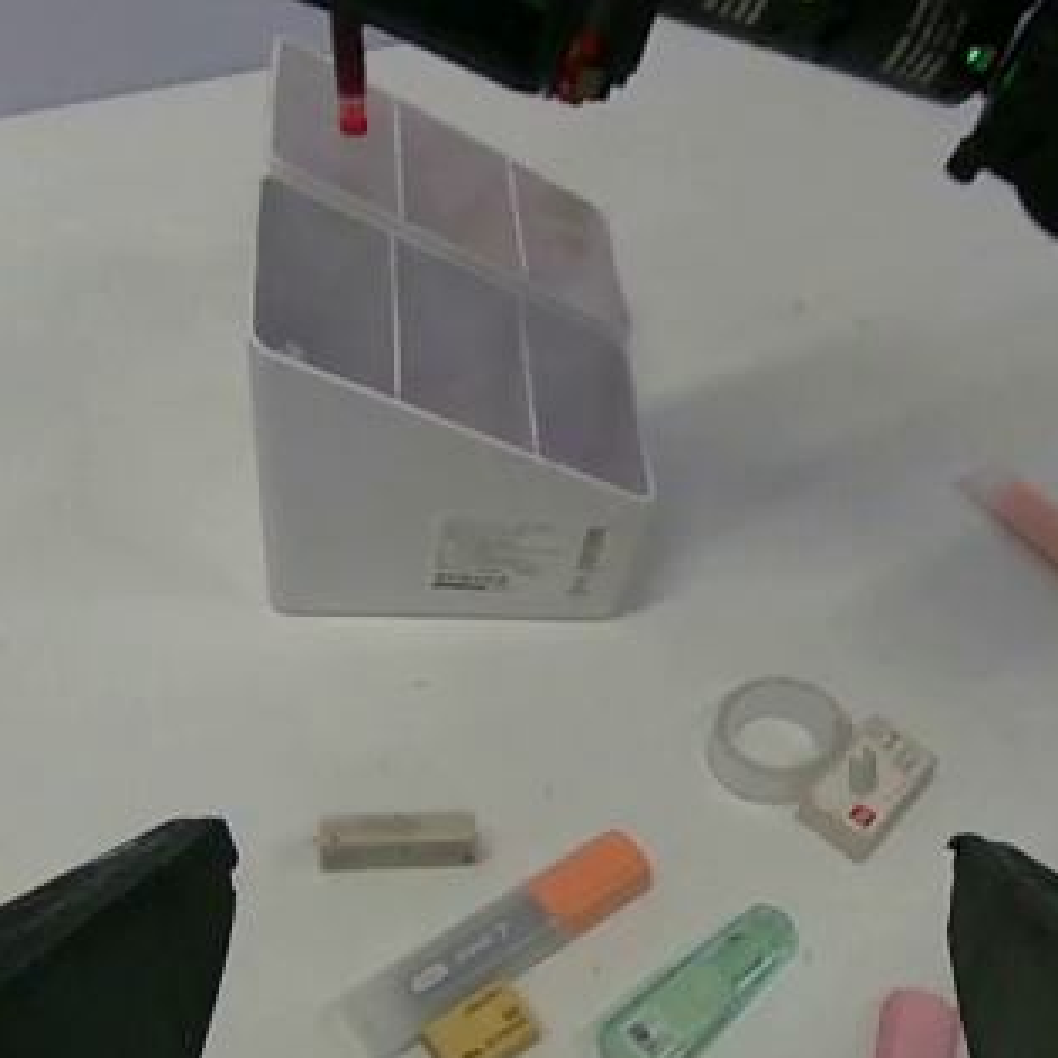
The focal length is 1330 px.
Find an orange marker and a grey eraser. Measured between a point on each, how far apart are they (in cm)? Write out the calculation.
Orange marker: pixel (496, 941), depth ≈ 44.2 cm
Grey eraser: pixel (402, 837), depth ≈ 45.3 cm
Gap in the image plane ≈ 4.7 cm
Depth gap = 45.3 − 44.2 = 1.1 cm
Straight-line distance = √(gap in the image plane² + depth gap²) = √(4.7² + 1.1²) = 4.8 cm
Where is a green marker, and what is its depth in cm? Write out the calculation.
Position in the image: (699, 999)
Opposite edges: (671, 966), (728, 1023)
Span in the image = √((728 − 671)² + (1023 − 966)²) = 81 px
True span ≈ 2.7 cm
Depth = focal length × true span ÷ span in the image = 1330 × 2.7 ÷ 81 = 44.3 cm
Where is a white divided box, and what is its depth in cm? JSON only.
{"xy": [446, 503], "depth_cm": 48.0}
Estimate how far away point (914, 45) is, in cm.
36.6
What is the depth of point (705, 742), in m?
0.524
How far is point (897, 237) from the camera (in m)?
0.768
